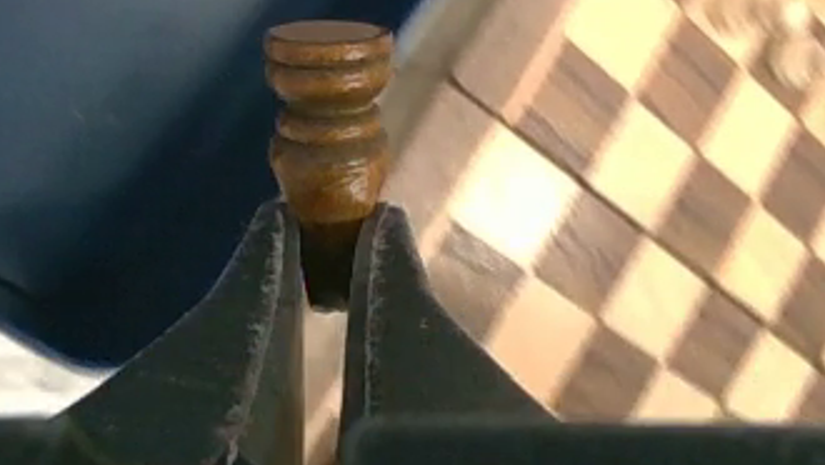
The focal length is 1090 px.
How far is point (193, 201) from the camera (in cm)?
27.3
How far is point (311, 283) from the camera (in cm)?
11.1
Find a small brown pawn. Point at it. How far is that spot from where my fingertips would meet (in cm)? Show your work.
Where the fingertips would meet: pixel (337, 228), depth ≈ 14.9 cm
Small brown pawn: pixel (323, 53), depth ≈ 13.4 cm
Forward = object depth − fingertip depth = 13.4 − 14.9 = -1.5 cm
Right of the fingertips ≈ -0.1 cm
Down from the fingertips ≈ -2.3 cm
Distance = √(forward² + right² + down²) = √((-1.5)² + (-0.1)² + (-2.3)²) = 2.7 cm
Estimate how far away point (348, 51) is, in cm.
13.4
